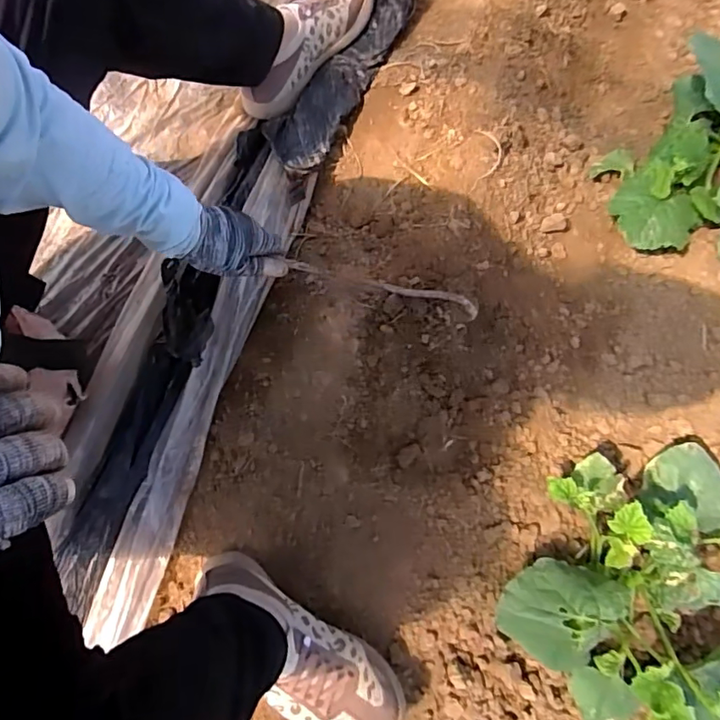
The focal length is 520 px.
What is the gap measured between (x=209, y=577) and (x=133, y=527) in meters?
0.12

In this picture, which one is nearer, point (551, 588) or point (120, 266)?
point (551, 588)

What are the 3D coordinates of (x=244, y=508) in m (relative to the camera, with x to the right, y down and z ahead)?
(-0.142, 0.175, 0.624)

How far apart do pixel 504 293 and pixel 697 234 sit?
29.0 centimetres

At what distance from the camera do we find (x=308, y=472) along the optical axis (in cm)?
62.6

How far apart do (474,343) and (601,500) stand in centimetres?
22.7

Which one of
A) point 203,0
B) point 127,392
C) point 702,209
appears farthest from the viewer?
point 702,209

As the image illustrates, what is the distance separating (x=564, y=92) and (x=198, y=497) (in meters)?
0.74

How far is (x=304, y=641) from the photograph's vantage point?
52.7cm

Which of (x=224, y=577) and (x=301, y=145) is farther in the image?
(x=301, y=145)

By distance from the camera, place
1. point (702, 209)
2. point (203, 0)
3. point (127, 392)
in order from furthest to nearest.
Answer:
point (702, 209) > point (127, 392) > point (203, 0)

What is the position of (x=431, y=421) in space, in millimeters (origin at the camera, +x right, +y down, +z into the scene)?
(79, 71, 637)

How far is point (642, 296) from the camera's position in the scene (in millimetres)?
733

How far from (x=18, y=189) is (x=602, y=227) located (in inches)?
27.68

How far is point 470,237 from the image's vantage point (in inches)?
25.44

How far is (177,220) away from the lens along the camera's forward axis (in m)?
0.48

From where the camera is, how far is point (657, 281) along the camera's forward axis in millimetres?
738

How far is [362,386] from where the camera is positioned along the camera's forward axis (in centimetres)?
63.0

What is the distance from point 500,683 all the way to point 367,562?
19.8 cm

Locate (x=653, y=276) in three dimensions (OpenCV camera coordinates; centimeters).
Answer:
(38.3, -11.4, 73.8)

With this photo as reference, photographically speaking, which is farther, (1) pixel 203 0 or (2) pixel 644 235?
(2) pixel 644 235

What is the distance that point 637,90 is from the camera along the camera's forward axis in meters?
0.78

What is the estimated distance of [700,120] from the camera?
27.27 inches
